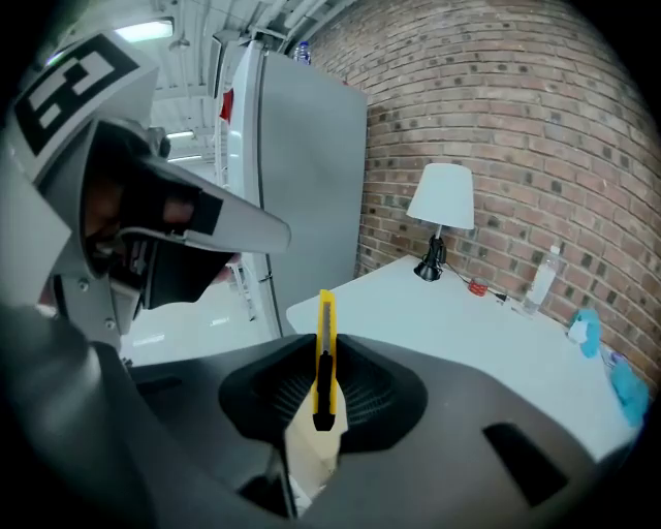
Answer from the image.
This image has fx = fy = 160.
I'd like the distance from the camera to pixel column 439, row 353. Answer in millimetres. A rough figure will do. 236
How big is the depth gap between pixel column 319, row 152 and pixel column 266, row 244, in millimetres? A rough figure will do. 419
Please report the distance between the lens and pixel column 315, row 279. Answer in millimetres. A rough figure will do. 732
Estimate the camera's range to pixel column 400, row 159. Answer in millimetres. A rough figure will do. 590
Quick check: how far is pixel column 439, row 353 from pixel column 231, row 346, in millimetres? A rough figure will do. 1303
